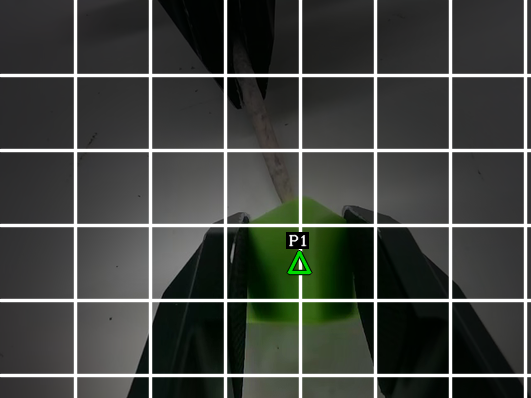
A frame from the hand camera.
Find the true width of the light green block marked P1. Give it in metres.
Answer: About 0.027m.
